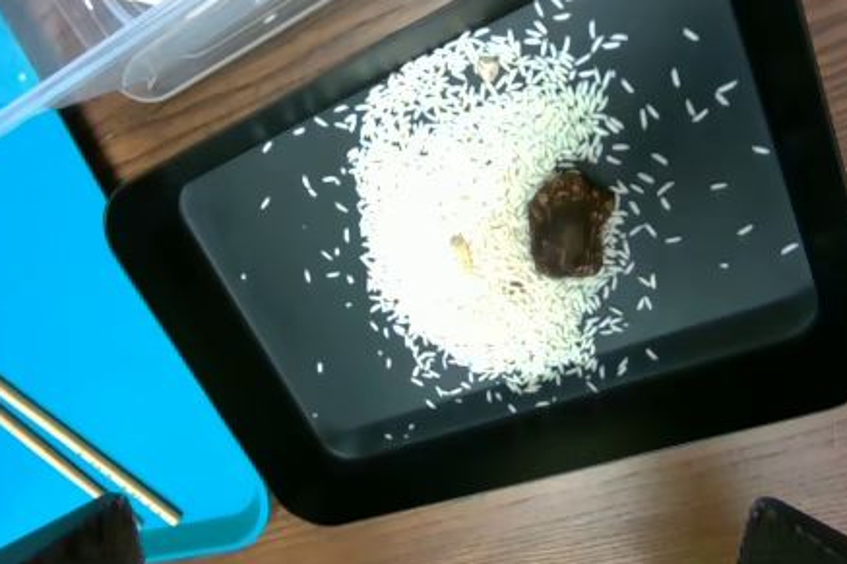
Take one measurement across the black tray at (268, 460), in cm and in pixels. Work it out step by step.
Physical size ≈ 19.9 cm
Edge pixels: (427, 17), (549, 476)
Size in pixels = √((549 - 427)² + (476 - 17)²) = 475 px
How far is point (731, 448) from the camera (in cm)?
29.4
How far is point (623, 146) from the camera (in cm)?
24.5
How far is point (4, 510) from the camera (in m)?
0.429
